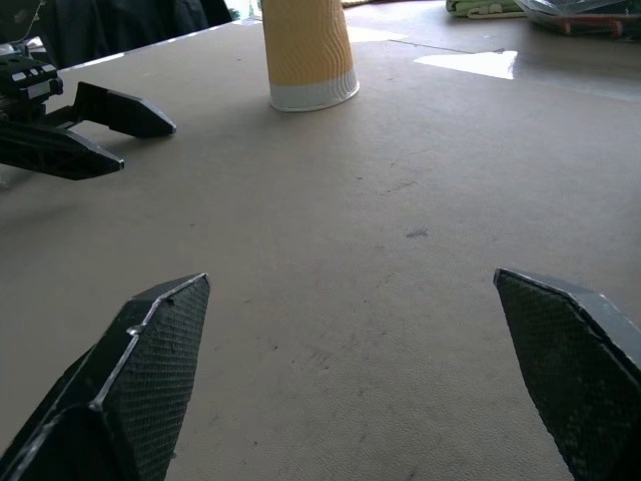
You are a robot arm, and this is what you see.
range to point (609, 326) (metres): 0.07
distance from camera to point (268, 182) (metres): 0.23
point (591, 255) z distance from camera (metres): 0.15
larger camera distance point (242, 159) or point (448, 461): point (242, 159)
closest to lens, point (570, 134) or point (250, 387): point (250, 387)
